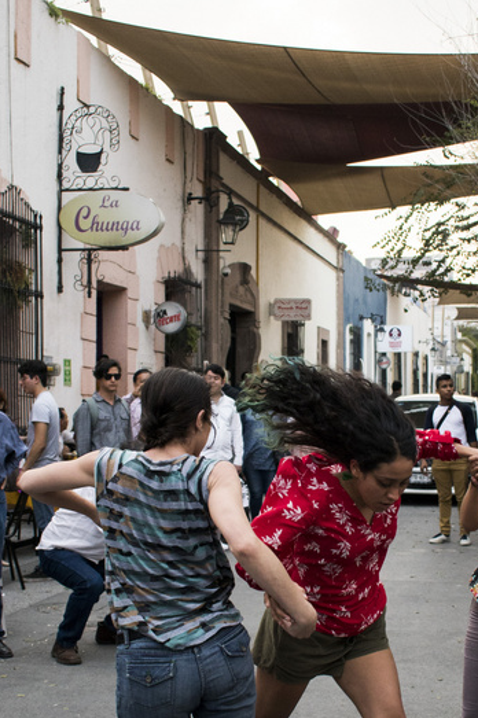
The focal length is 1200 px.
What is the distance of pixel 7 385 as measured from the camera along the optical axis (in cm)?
1345

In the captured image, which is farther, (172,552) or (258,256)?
(258,256)

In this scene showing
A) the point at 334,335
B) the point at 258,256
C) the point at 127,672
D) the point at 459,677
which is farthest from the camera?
the point at 334,335

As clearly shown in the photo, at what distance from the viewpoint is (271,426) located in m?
3.92

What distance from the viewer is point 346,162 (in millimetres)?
21430

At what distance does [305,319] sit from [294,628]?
925 inches

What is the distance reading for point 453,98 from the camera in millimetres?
16502

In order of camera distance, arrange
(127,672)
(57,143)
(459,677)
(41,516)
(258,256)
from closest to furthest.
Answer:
1. (127,672)
2. (459,677)
3. (41,516)
4. (57,143)
5. (258,256)

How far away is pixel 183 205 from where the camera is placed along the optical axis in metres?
20.0

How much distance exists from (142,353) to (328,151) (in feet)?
18.5

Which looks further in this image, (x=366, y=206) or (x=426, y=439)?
(x=366, y=206)

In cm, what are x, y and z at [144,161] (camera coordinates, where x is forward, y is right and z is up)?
(1811, -138, 290)

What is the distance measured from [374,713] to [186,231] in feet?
54.9

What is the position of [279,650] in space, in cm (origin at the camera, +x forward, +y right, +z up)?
(391, 13, -97)

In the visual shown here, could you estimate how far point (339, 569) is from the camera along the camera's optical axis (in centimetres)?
380

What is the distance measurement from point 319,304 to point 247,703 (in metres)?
30.7

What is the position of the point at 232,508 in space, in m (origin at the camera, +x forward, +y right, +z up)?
(3.12, -0.02, -0.39)

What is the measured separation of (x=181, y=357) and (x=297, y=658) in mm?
15330

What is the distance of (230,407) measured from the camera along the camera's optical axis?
10.4m

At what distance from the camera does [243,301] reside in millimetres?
23292

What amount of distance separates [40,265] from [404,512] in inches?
260

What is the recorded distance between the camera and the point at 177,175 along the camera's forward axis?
1974 centimetres

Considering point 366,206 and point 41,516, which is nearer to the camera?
point 41,516
